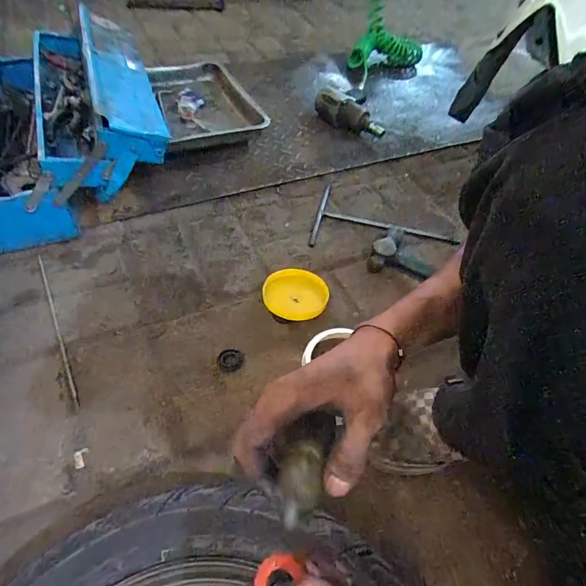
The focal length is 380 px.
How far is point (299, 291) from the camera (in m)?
0.62
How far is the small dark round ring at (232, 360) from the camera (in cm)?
55.1
